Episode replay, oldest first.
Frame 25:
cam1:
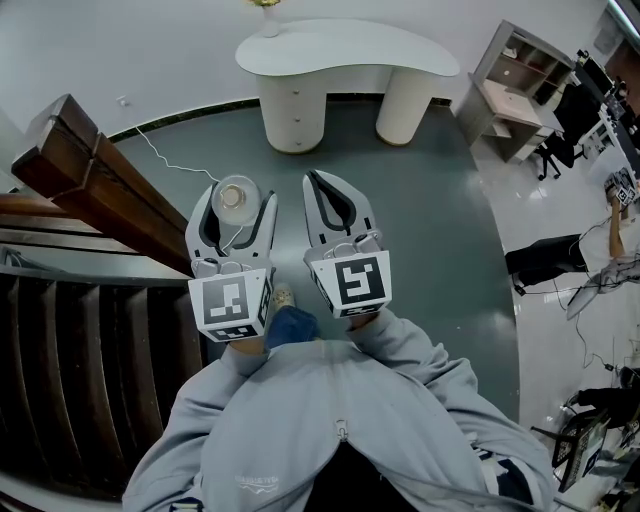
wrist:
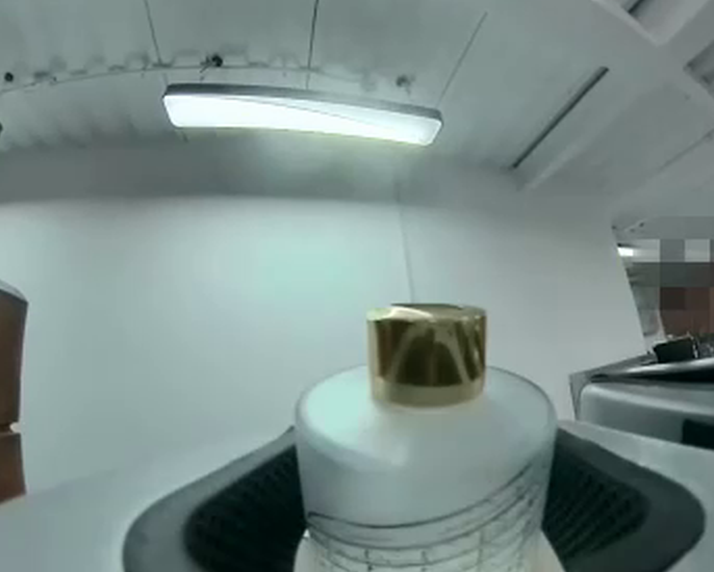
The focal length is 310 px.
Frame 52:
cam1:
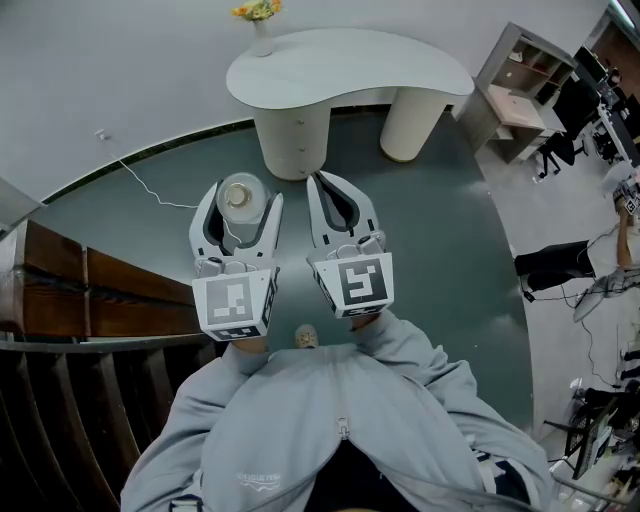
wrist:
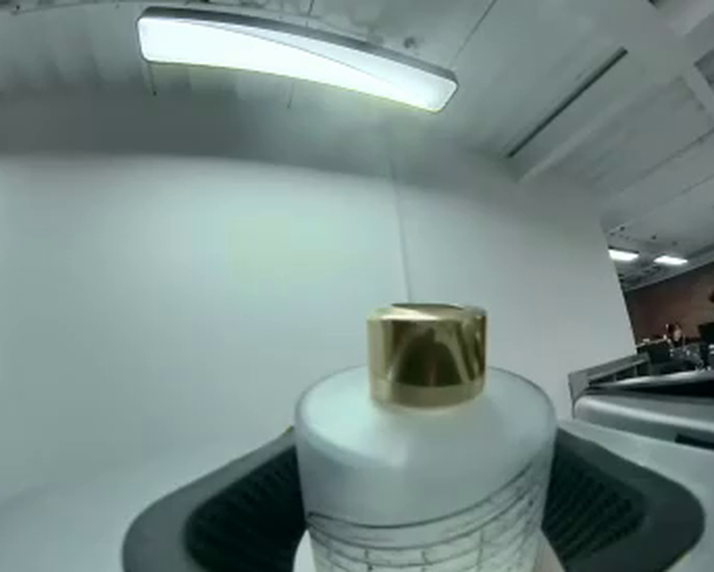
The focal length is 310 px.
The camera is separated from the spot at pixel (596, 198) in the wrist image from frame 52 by 2.6 m.
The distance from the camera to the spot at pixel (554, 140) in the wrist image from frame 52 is 1.7 m.
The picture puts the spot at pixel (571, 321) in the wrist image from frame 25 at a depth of 1.9 m.
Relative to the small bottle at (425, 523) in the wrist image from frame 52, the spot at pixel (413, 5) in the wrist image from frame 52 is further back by 1.0 m.
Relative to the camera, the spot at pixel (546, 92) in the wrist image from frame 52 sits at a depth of 1.5 m.
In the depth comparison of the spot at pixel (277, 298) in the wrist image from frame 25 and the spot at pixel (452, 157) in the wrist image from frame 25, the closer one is the spot at pixel (277, 298) in the wrist image from frame 25.
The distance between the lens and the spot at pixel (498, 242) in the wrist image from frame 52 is 1.8 m.
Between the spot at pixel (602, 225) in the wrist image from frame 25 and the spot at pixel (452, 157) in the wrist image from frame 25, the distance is 1.6 m.
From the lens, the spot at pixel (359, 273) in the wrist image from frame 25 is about 1.7 m away.
